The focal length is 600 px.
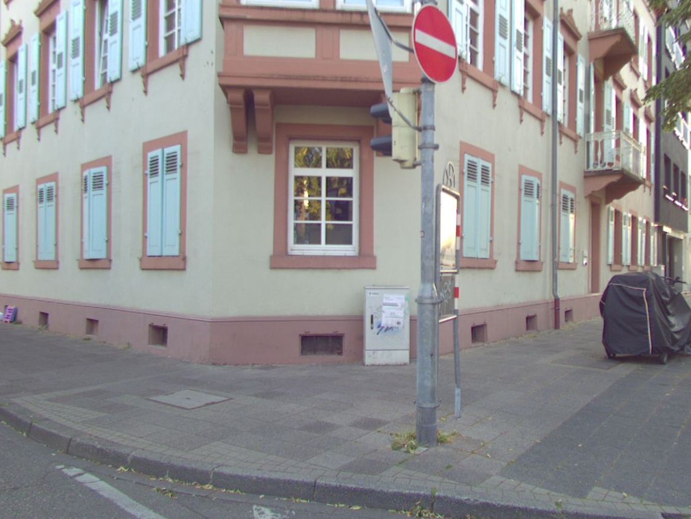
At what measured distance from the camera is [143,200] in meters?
9.86

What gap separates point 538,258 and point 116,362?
7840mm

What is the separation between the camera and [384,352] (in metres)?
7.94

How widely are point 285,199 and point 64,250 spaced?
254 inches

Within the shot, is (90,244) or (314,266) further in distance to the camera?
(90,244)

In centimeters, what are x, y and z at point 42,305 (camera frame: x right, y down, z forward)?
(-648, 96, 1324)

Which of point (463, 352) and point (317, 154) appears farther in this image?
point (317, 154)

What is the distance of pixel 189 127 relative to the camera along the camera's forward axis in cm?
883

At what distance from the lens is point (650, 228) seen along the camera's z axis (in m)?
22.2

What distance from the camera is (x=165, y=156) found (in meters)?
9.32

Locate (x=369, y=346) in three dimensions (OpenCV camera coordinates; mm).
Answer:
(323, 1115, 7941)

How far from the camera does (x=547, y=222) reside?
12.6 meters

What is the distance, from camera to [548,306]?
12.5 m

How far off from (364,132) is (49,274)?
27.3 ft

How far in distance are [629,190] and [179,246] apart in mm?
12696

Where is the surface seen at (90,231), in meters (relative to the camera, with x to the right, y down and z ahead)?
(-4.62, -0.50, 11.19)

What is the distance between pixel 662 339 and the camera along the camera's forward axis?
8082mm

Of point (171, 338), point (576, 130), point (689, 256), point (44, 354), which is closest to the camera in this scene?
point (171, 338)

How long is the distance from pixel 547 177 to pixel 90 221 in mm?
9086

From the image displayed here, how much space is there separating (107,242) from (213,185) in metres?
3.61

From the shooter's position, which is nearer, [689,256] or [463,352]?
[463,352]

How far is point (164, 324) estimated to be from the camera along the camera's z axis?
9153 mm

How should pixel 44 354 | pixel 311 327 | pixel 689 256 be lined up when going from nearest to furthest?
pixel 311 327 < pixel 44 354 < pixel 689 256
